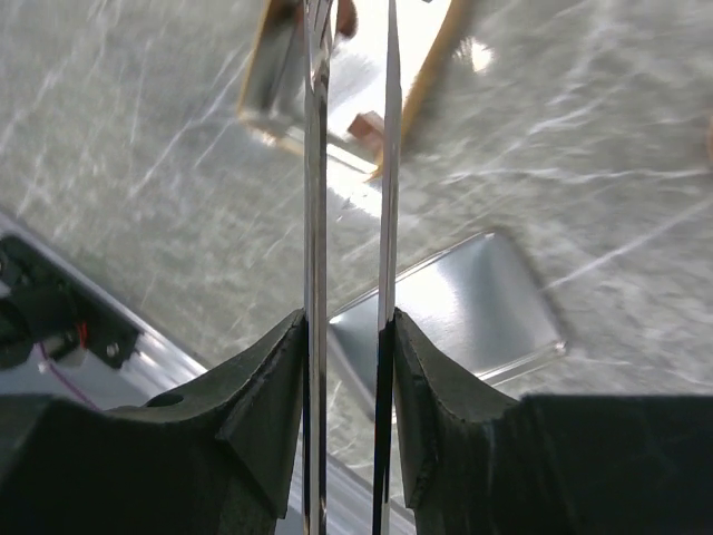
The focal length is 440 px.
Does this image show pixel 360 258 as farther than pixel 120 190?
No

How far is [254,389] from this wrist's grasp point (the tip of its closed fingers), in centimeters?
6.8

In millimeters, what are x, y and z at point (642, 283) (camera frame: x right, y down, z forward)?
(202, 13, 316)

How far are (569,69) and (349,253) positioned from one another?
0.21 m

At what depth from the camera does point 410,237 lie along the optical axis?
1.180 ft

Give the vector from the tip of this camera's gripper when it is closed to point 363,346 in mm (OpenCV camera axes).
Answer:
(5, 56, 256)

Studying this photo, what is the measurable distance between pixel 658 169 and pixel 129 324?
518mm

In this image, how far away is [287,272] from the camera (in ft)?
1.33

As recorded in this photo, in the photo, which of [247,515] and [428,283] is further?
[428,283]

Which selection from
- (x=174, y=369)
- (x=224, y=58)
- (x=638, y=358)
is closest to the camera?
(x=638, y=358)

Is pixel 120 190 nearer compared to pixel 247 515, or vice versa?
pixel 247 515

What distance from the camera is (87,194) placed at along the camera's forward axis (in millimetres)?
455

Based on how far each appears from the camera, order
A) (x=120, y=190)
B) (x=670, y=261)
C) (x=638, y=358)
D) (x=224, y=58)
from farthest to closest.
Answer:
(x=120, y=190)
(x=224, y=58)
(x=638, y=358)
(x=670, y=261)

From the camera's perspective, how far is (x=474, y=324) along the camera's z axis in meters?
0.36

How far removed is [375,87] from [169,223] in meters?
0.24

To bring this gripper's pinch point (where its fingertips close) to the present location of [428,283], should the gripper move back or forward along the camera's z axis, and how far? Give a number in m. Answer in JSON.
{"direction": "forward", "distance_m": 0.217}

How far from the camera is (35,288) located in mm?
481

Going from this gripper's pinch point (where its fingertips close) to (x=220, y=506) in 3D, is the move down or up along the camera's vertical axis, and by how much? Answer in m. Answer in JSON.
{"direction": "down", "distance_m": 0.020}

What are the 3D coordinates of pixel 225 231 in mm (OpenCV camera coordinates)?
(-132, -32, 415)

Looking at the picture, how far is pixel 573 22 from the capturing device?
280 millimetres

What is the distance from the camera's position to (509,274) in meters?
0.34

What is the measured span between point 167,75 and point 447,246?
286mm

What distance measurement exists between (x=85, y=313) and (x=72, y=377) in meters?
0.12

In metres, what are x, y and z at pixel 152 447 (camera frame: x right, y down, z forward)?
(-0.023, 0.020, 0.048)

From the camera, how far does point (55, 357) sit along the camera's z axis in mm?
538

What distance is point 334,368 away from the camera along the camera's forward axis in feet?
1.39

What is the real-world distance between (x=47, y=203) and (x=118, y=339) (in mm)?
169
